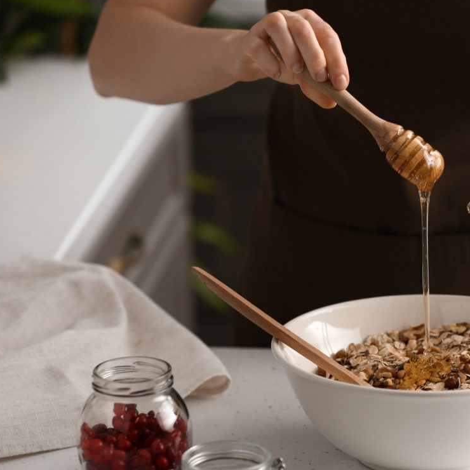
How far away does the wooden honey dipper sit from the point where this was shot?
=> 121cm
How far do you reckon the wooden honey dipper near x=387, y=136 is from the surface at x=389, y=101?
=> 27cm
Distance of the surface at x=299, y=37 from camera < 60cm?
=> no
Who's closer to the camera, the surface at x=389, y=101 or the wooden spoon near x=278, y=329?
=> the wooden spoon near x=278, y=329
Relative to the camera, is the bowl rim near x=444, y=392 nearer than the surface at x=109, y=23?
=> yes
